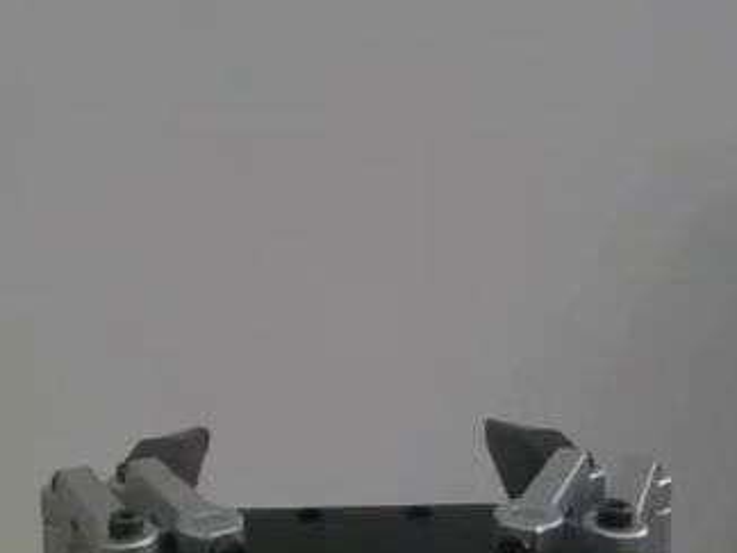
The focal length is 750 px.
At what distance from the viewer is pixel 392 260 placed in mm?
526

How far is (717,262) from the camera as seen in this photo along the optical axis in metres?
0.580

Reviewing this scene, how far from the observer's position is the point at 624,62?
1.859 ft

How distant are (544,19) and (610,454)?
0.321 metres

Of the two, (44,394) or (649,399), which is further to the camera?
(649,399)

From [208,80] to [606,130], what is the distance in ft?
0.954

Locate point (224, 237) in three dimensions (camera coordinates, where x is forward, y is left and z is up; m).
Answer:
(0.503, 0.098, 0.026)

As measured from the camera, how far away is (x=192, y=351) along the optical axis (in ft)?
1.636

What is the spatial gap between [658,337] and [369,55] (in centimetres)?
29.6

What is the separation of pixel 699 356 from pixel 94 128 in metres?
0.466

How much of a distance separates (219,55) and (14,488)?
1.038 feet

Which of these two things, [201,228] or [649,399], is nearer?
[201,228]

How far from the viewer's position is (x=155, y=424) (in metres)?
0.493

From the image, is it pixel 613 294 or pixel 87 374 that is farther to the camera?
pixel 613 294

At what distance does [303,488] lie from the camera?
20.11 inches

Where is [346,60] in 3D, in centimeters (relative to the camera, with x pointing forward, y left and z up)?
(52.0, 1.6, 15.0)

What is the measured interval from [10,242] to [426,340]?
0.944 ft

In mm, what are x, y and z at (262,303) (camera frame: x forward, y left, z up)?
(508, 72, -19)

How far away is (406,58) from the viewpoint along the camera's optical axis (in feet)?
1.737

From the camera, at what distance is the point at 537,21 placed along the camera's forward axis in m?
0.553

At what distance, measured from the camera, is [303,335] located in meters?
0.513
